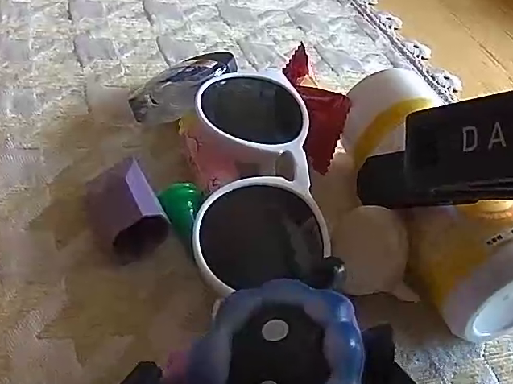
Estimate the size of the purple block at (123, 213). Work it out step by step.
True size ≈ 3.2 cm
Opposite edges: (102, 173), (146, 254)
Size in the image = √((146 - 102)² + (254 - 173)²) = 92 px
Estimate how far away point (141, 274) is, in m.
0.19
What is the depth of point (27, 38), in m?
0.28
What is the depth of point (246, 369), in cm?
12.6
